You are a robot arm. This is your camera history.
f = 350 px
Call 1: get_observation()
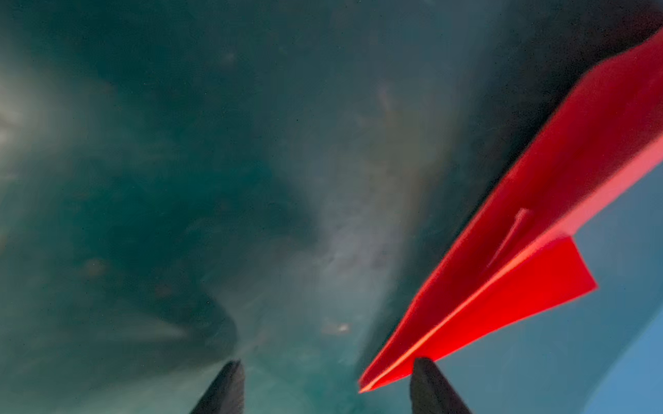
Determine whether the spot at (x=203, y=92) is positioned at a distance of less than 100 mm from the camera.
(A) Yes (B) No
(A) Yes
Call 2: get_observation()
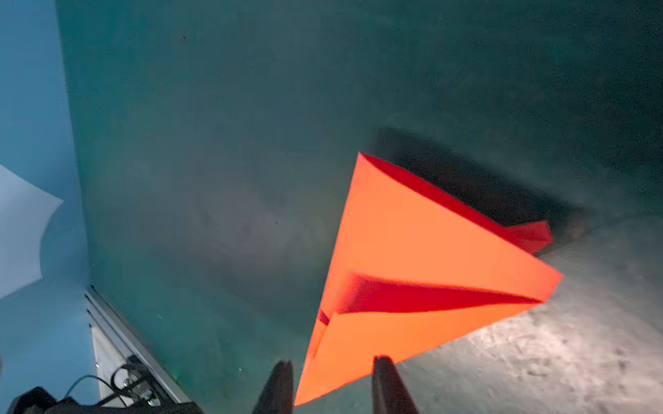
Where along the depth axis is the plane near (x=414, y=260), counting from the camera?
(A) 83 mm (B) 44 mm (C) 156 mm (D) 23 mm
(C) 156 mm
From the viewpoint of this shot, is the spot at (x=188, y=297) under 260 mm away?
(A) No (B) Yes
(A) No
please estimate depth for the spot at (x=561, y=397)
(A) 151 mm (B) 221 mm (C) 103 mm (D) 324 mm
(A) 151 mm
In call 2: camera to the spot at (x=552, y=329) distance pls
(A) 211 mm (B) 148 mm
(B) 148 mm
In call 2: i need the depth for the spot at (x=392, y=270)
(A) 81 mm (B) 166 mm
(B) 166 mm
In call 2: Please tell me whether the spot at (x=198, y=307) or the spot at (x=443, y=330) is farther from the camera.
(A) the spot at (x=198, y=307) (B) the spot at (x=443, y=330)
(A) the spot at (x=198, y=307)
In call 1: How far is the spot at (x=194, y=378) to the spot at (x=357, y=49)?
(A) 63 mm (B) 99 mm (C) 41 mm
(B) 99 mm
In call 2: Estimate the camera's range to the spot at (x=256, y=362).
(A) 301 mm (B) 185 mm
(A) 301 mm
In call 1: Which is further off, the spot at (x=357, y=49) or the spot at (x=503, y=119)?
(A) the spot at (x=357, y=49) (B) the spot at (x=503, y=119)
(B) the spot at (x=503, y=119)
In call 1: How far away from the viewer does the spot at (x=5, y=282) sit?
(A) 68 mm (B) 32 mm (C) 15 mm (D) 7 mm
(A) 68 mm
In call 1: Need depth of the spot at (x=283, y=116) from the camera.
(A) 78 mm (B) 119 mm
(A) 78 mm
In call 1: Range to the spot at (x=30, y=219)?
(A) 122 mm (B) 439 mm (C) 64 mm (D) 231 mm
(C) 64 mm
